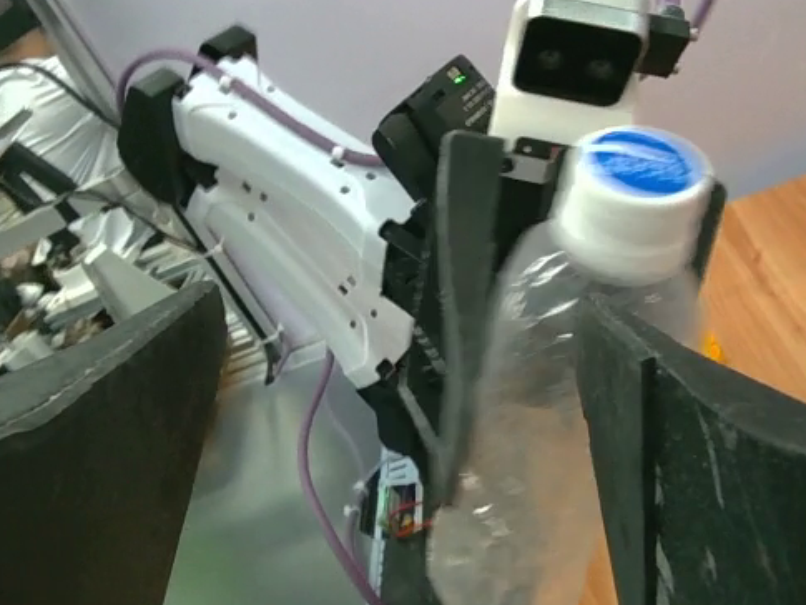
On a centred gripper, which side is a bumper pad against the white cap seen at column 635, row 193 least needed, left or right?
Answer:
left
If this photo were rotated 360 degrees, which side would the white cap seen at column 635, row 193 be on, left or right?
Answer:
right
